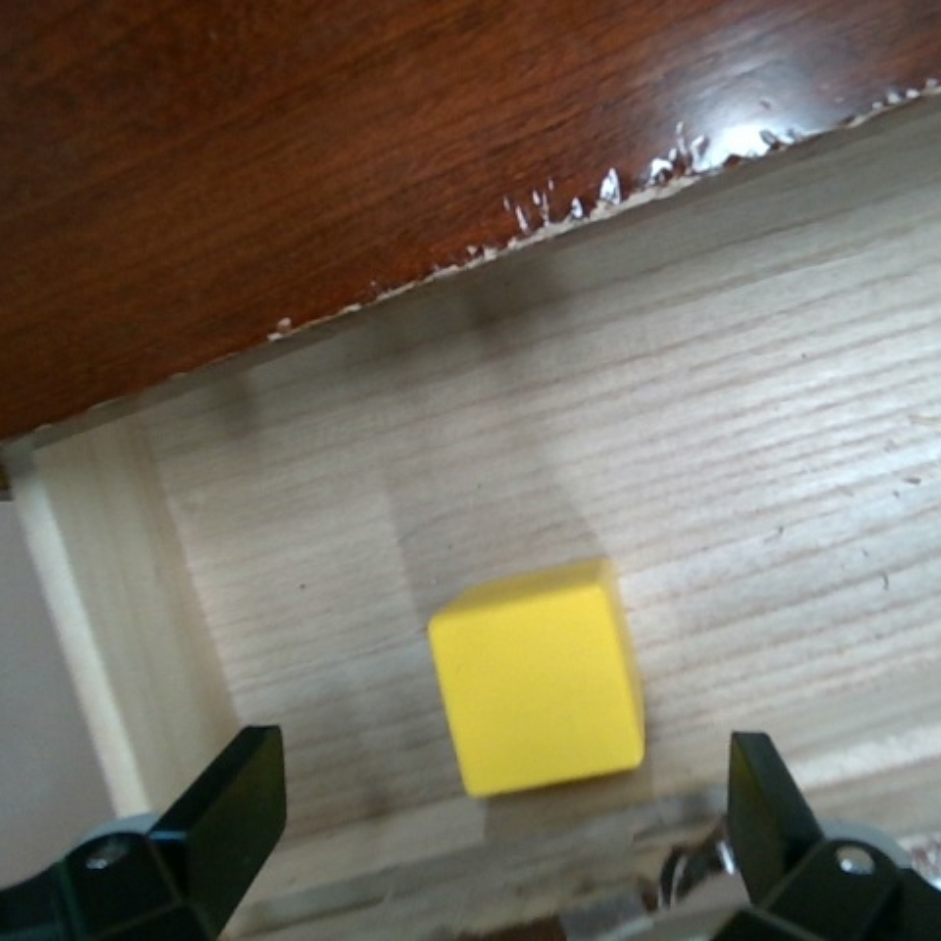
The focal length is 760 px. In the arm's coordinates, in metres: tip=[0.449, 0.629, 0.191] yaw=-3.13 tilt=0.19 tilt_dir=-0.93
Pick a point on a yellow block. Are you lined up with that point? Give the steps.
Yellow block: pixel (530, 647)
Going straight down, the gripper lands at: (535, 709)
Error right in the picture ≈ -0.001 m
Error up in the picture ≈ 0.016 m
Picture right, in the arm's axes = (cos(yaw), sin(yaw)) = (cos(-3.13), sin(-3.13)) = (-1.000, -0.012)
Picture up, in the arm's axes = (-sin(yaw), cos(yaw)) = (0.012, -1.000)
Move = error right * picture right + error up * picture up = -0.001 * (-1.000, -0.012) + 0.016 * (0.012, -1.000) = (0.001, -0.016) m
New position = tip + move = (0.449, 0.629) + (0.001, -0.016) = (0.450, 0.613) m
Distance to move = sqrt(0.001^2 + (-0.016)^2) = 0.016 m
Lined up (within 0.02 m)? 0.016 < 0.02, so yes
